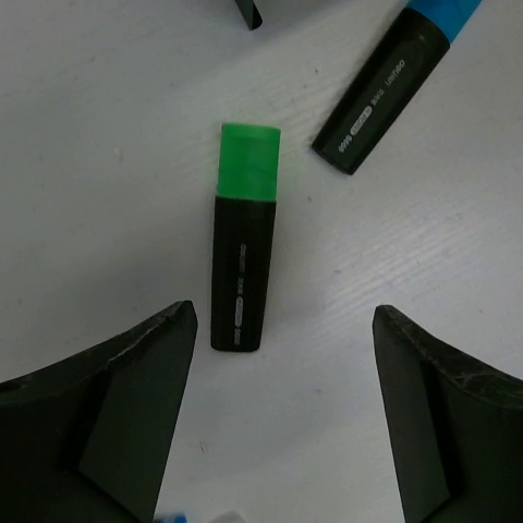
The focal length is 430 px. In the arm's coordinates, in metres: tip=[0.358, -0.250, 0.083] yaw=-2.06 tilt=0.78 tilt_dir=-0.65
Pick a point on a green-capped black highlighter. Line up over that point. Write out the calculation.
Green-capped black highlighter: pixel (248, 162)
Spot straight below the gripper: (270, 288)
Error right in the image ≈ -0.010 m
Error up in the image ≈ 0.057 m
Image right, in the arm's axes = (cos(yaw), sin(yaw)) = (cos(-2.06), sin(-2.06)) = (-0.470, -0.883)
Image up, in the arm's axes = (-sin(yaw), cos(yaw)) = (0.883, -0.470)
Move = error right * image right + error up * image up = -0.010 * (-0.470, -0.883) + 0.057 * (0.883, -0.470) = (0.055, -0.018) m
New position = tip + move = (0.358, -0.250) + (0.055, -0.018) = (0.413, -0.268) m
Length of the move = sqrt(0.055^2 + (-0.018)^2) = 0.058 m
Lined up before the move (within 0.02 m)? 0.058 >= 0.02, so no
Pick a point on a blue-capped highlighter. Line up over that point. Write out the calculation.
Blue-capped highlighter: pixel (421, 35)
Spot straight below the gripper: (270, 288)
Error right in the image ≈ 0.066 m
Error up in the image ≈ 0.112 m
Image right, in the arm's axes = (cos(yaw), sin(yaw)) = (cos(-2.06), sin(-2.06)) = (-0.470, -0.883)
Image up, in the arm's axes = (-sin(yaw), cos(yaw)) = (0.883, -0.470)
Move = error right * image right + error up * image up = 0.066 * (-0.470, -0.883) + 0.112 * (0.883, -0.470) = (0.068, -0.111) m
New position = tip + move = (0.358, -0.250) + (0.068, -0.111) = (0.426, -0.361) m
Length of the move = sqrt(0.068^2 + (-0.111)^2) = 0.130 m
Lined up before the move (within 0.02 m)? 0.130 >= 0.02, so no
